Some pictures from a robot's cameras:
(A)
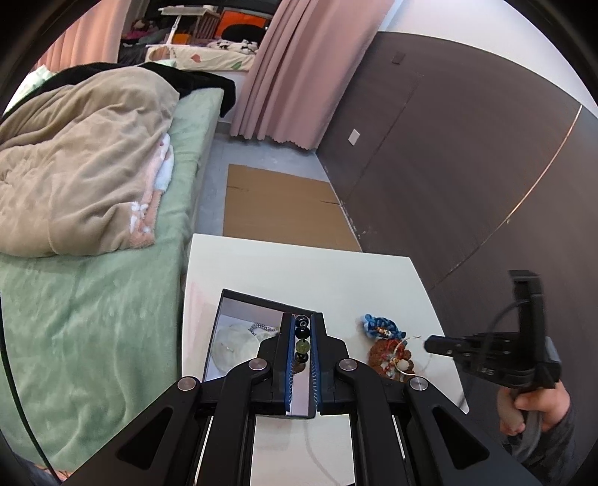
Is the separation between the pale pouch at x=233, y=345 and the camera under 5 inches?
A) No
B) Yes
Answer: A
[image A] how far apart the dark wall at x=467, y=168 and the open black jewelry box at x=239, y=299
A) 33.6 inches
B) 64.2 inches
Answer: A
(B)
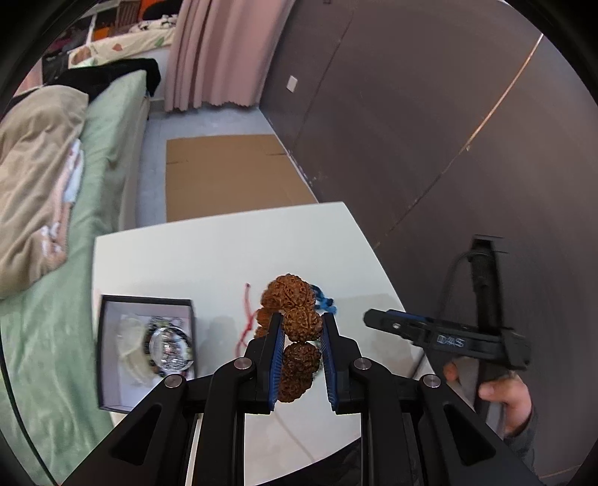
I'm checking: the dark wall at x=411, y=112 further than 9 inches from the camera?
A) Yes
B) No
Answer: A
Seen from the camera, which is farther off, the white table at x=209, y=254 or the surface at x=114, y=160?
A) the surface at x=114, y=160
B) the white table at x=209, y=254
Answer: A
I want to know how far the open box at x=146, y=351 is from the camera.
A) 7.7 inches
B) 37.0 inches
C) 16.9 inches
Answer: A
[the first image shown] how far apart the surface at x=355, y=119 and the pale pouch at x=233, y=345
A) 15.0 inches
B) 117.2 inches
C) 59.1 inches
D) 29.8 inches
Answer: C
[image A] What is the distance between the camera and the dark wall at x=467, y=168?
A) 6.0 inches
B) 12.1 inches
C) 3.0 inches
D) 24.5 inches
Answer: D
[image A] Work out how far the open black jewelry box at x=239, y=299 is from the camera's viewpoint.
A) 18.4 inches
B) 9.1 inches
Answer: B
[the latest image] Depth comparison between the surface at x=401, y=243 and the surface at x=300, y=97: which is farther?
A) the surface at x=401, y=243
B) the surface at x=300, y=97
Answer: B
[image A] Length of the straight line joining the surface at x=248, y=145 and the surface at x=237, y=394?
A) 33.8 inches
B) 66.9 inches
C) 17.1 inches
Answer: B
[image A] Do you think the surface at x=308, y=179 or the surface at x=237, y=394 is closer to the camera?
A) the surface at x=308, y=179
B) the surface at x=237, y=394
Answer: B
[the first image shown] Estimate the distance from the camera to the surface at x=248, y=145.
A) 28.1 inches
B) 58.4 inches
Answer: B
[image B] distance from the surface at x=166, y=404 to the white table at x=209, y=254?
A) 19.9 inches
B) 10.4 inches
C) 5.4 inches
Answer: B
